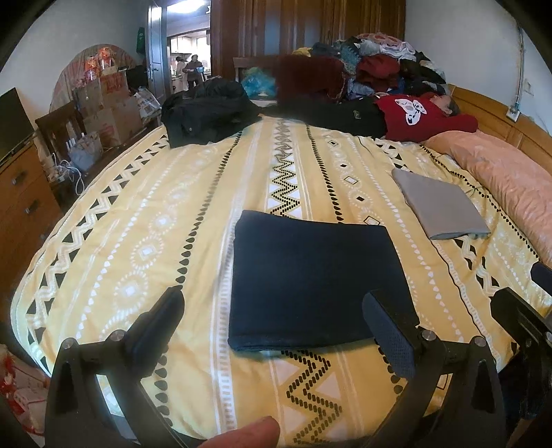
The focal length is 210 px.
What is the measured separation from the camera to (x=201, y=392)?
0.21 m

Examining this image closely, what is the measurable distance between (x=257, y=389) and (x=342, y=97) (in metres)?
1.81

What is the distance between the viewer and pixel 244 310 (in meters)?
0.30

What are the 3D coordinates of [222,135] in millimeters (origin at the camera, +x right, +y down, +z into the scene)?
(-230, -417, 838)

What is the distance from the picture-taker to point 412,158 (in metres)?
0.83

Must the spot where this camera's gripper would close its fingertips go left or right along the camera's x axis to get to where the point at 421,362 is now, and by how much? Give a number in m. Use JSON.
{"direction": "right", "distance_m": 0.055}

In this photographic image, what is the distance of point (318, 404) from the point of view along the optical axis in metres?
0.21

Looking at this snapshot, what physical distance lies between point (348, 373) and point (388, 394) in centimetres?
7.9

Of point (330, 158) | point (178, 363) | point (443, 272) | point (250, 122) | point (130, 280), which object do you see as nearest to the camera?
point (178, 363)

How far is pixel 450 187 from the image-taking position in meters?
0.60

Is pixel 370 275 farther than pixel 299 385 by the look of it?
Yes

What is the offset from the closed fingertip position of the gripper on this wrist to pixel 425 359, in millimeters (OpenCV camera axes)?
(56, 14, -77)

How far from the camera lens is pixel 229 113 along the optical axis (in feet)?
2.61

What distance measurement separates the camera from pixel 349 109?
0.97 metres

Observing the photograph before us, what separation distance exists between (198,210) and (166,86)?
2.71 metres

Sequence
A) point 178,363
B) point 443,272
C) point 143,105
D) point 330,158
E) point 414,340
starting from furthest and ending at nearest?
1. point 143,105
2. point 330,158
3. point 443,272
4. point 178,363
5. point 414,340

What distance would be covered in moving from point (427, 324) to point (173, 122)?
3.420 feet

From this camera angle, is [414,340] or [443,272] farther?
[443,272]

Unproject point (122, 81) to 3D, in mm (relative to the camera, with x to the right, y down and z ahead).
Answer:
(-1290, -1272, 1098)

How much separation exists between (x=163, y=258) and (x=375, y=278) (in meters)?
0.40

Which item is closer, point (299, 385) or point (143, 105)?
point (299, 385)

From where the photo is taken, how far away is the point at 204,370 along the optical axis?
237 millimetres

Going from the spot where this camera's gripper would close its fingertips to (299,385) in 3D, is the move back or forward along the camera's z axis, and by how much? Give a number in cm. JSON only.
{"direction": "forward", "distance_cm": 10.6}

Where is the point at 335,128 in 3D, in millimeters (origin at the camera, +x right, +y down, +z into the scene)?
(317, -547, 1011)

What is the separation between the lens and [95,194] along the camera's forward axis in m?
0.52

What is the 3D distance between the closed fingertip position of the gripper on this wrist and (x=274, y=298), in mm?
195

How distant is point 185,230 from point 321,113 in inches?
38.25
